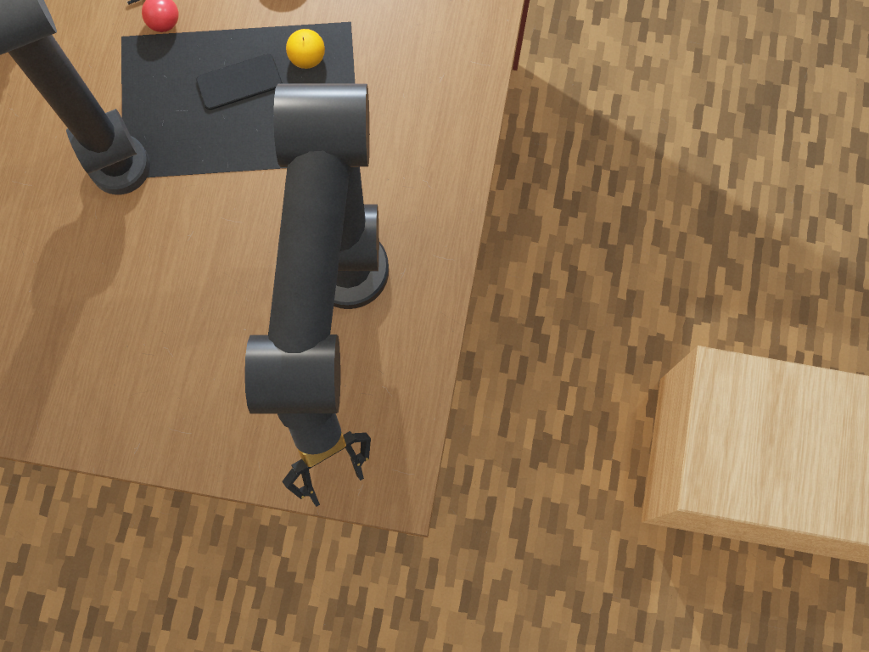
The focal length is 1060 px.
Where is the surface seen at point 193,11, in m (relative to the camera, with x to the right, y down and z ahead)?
(-0.455, -0.595, 2.005)

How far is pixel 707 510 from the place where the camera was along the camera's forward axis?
2260mm

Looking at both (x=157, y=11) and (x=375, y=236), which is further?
(x=157, y=11)

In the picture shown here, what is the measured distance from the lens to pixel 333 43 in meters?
1.99

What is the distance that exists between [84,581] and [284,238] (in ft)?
5.09

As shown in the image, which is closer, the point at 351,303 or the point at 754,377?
the point at 351,303

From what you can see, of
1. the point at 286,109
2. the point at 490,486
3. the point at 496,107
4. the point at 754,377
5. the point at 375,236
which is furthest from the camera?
the point at 490,486

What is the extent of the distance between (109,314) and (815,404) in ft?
4.88

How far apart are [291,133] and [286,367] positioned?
30.2 cm

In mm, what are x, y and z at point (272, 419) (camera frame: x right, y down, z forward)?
(-277, 161, 1817)

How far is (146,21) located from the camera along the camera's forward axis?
1948mm

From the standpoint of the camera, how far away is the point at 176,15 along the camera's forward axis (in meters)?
1.96

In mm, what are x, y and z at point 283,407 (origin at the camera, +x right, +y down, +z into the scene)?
(-201, 108, 1408)

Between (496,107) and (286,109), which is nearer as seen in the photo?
(286,109)

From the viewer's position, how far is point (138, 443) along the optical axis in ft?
5.92

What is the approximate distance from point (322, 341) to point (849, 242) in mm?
1905

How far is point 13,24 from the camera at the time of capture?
53.72 inches

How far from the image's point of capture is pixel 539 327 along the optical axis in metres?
2.76

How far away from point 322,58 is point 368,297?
1.529ft

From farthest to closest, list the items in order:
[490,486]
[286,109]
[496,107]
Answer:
[490,486] → [496,107] → [286,109]

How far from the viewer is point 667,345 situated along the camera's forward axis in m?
2.75

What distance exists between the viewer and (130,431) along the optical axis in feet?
5.94

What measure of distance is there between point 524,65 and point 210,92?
4.012 feet
